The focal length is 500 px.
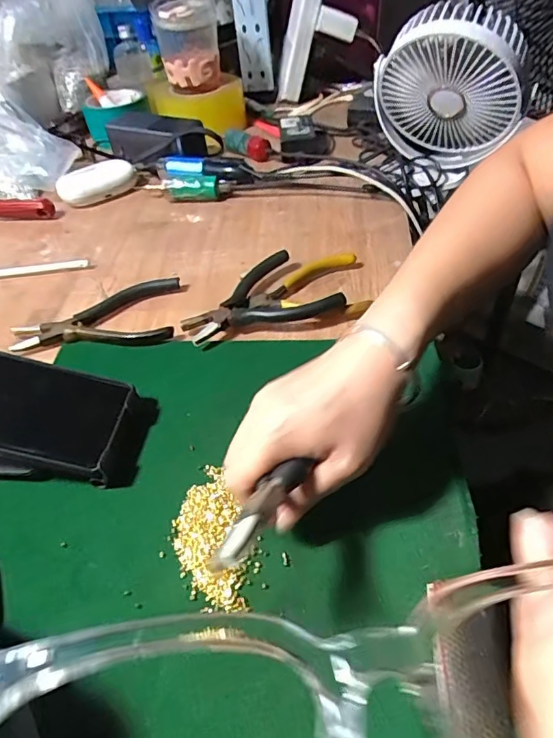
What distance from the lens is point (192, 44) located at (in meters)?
0.68

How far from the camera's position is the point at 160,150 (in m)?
0.64

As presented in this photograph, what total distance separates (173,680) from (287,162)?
1.916ft

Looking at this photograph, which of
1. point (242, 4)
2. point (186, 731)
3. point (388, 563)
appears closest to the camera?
point (186, 731)

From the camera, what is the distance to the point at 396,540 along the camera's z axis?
28.3 centimetres

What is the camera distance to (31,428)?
318 millimetres

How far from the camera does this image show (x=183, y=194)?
594 millimetres

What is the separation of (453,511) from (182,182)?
46.6 centimetres

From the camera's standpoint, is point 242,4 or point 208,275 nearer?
point 208,275

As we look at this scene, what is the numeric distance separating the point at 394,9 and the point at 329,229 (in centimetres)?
78.5

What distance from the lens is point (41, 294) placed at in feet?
1.63

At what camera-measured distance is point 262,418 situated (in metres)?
0.26

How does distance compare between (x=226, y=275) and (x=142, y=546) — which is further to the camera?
(x=226, y=275)

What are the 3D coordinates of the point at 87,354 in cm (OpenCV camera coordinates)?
(-15.8, -1.1, 42.9)

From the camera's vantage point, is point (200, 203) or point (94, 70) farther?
point (94, 70)

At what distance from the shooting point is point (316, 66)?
789 mm

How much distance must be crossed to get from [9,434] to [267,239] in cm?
32.1

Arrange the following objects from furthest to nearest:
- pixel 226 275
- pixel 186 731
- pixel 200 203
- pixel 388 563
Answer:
pixel 200 203 > pixel 226 275 > pixel 388 563 > pixel 186 731

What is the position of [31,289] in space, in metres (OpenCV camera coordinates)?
(-0.239, -0.076, 0.506)

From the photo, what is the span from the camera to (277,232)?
1.782 feet

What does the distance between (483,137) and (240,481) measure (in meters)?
0.51

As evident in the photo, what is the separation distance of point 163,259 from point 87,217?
163 mm

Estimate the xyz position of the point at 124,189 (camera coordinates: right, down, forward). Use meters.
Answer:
(-0.183, -0.215, 0.626)
